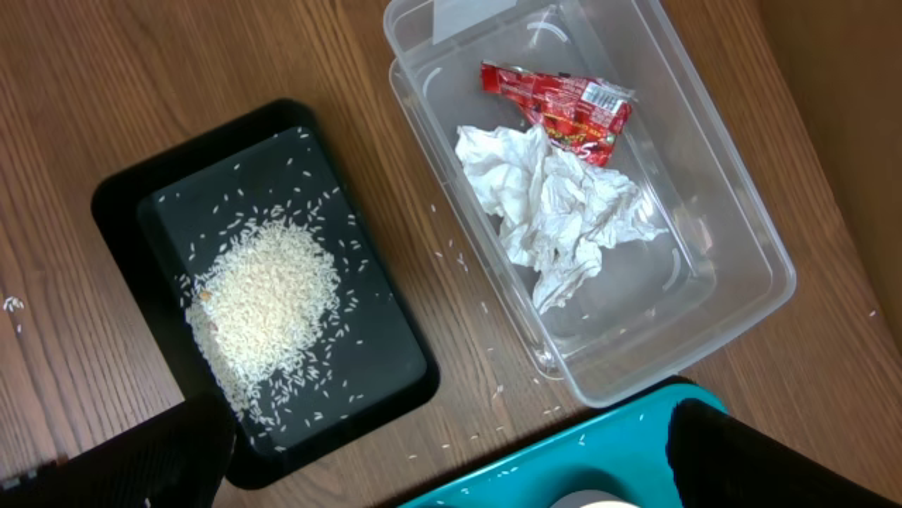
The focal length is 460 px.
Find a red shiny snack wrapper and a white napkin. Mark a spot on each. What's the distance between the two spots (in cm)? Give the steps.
Red shiny snack wrapper: pixel (581, 107), depth ~ 38.8 cm
White napkin: pixel (568, 203), depth ~ 37.9 cm
Difference across the image ~ 8.4 cm
Depth difference = 38.8 - 37.9 = 0.9 cm
Distance = sqrt(difference across the image**2 + depth difference**2) = sqrt(8.4**2 + 0.9**2) = 8.4 cm
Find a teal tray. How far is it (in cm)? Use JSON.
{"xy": [606, 456], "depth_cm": 41.7}
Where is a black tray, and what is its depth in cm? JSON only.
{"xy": [386, 369], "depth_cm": 40.3}
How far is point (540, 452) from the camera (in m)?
0.411
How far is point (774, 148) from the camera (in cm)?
44.6
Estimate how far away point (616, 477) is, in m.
0.417
